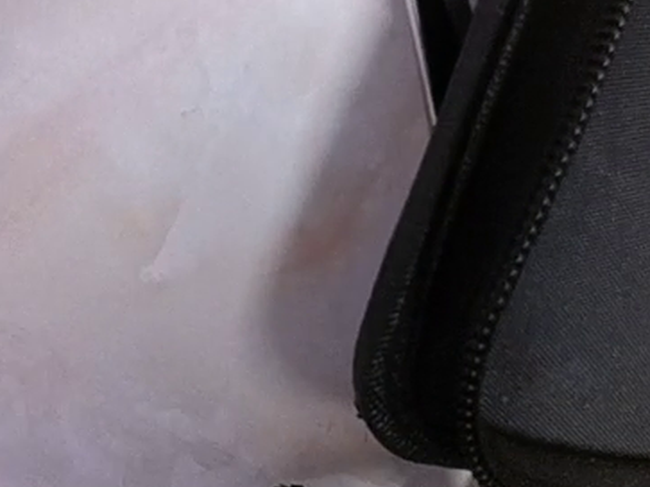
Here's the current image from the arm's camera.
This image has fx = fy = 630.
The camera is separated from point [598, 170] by 0.081 meters.
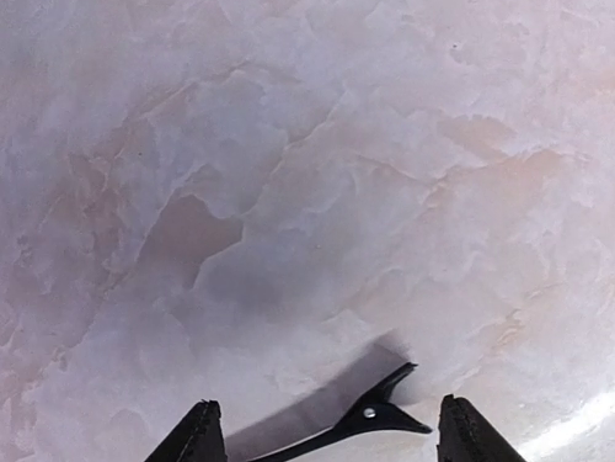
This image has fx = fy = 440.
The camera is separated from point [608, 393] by 0.141 meters.
